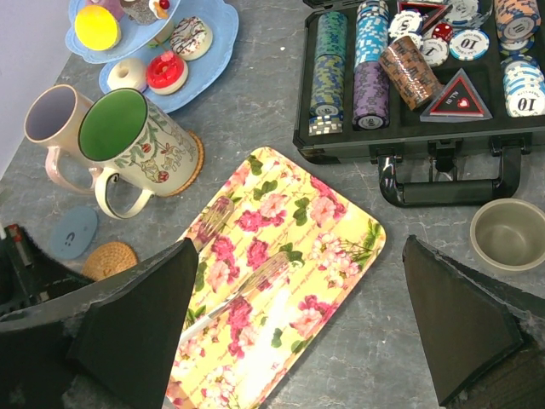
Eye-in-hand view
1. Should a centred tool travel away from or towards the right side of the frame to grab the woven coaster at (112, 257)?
away from
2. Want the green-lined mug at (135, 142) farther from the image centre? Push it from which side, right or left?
right
